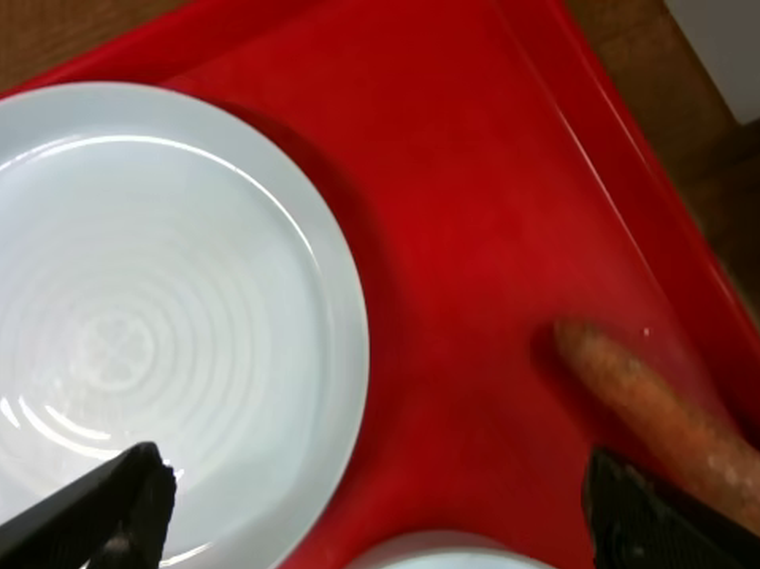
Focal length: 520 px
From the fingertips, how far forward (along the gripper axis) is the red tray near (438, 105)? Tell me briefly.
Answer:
The red tray: 139 millimeters.
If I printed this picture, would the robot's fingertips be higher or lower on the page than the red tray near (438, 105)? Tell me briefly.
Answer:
In the picture, the robot's fingertips appear lower than the red tray near (438, 105).
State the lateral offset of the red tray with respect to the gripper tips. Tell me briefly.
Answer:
About 24 millimeters to the right, I think.
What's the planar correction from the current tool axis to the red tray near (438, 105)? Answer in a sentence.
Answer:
It's 24 millimeters to the right and 48 millimeters up in the gripper's frame.
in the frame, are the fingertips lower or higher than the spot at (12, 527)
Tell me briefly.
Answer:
The fingertips are higher in the frame.
